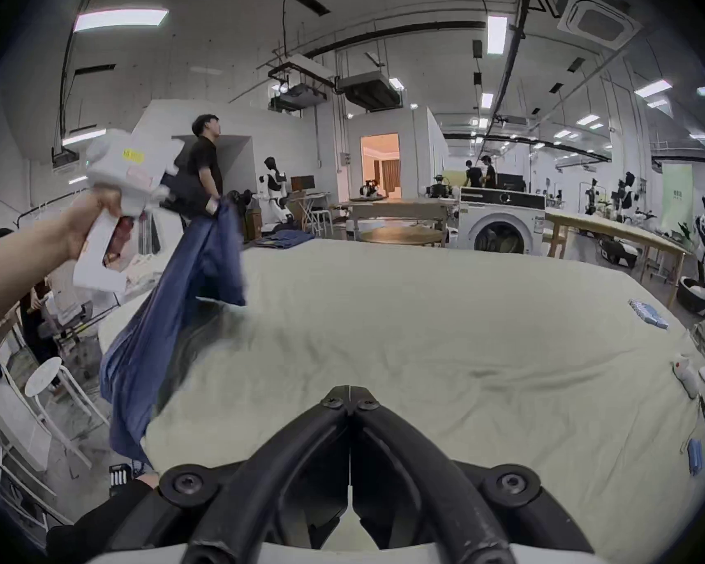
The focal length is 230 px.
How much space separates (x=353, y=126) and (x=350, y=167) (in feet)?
4.031

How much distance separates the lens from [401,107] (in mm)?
5086

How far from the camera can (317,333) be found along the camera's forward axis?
44.8 cm

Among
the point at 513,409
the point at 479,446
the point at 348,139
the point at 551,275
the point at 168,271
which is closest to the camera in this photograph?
the point at 479,446

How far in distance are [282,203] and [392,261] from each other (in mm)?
3521

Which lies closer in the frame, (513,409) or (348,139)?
(513,409)

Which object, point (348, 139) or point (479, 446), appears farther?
point (348, 139)

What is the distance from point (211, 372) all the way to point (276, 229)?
365.2 cm

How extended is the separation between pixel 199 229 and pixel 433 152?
22.793 feet

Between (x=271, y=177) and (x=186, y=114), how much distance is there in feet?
7.306

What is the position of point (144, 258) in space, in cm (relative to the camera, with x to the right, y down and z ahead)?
(-347.9, -40.7, 287.0)

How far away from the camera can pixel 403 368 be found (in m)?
0.342

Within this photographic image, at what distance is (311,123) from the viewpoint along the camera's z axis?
5.436 m

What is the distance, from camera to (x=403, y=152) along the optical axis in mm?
5522

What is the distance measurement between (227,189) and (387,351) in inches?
236.70

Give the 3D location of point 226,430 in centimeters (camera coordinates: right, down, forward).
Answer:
(-16.6, 19.5, 23.9)

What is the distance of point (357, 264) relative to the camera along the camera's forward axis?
837 millimetres

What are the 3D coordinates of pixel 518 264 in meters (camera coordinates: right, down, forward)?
(0.638, -0.070, 0.755)

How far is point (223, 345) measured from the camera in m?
0.416

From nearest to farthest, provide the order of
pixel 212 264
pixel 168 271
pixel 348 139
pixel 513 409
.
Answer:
pixel 513 409 < pixel 168 271 < pixel 212 264 < pixel 348 139

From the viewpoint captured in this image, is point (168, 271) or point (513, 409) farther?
point (168, 271)

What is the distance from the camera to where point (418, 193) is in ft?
19.071

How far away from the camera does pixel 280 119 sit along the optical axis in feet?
15.417
